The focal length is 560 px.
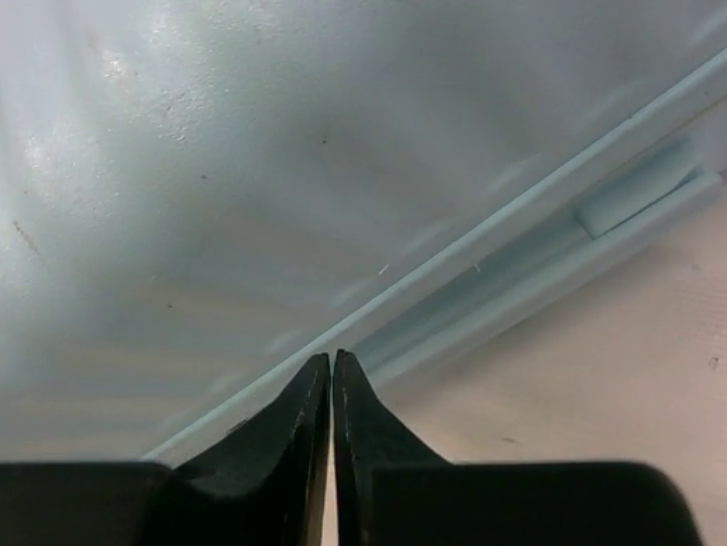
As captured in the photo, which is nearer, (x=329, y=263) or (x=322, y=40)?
(x=322, y=40)

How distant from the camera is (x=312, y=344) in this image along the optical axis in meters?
0.18

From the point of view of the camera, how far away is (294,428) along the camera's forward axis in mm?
91

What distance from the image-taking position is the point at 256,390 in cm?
19.8

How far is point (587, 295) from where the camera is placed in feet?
0.97

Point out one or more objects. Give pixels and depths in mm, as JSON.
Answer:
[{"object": "luggage", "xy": [251, 132], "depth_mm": 121}]

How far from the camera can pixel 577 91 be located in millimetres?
130

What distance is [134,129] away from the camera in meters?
0.12

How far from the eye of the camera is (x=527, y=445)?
29.4 centimetres

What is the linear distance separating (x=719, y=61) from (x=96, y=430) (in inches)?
8.47

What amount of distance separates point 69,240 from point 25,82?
4.2 centimetres

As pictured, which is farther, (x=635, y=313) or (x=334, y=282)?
(x=635, y=313)

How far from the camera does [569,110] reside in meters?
0.13

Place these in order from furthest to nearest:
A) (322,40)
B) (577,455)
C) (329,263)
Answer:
(577,455), (329,263), (322,40)

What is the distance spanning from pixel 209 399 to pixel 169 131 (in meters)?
0.11

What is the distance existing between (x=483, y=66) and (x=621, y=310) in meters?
0.21

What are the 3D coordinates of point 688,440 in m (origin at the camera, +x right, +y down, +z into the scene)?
(0.151, 0.078, 0.257)

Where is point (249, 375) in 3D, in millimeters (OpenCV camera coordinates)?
(-40, 36, 192)
